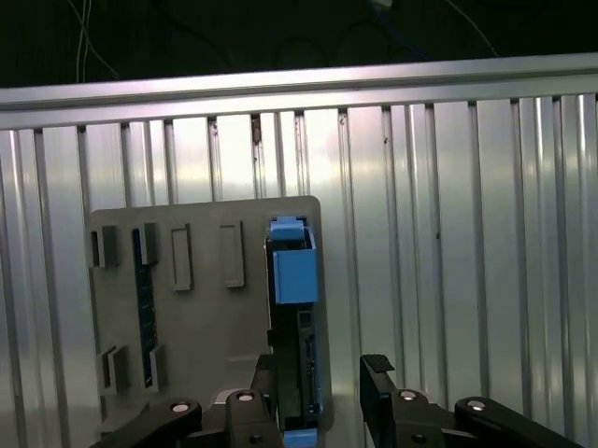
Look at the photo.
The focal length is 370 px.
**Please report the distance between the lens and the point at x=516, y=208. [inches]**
13.6

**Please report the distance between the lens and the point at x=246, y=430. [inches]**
3.6

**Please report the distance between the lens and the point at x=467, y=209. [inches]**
13.5

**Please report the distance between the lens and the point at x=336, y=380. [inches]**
13.6

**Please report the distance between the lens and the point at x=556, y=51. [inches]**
46.5

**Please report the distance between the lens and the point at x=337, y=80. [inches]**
13.2

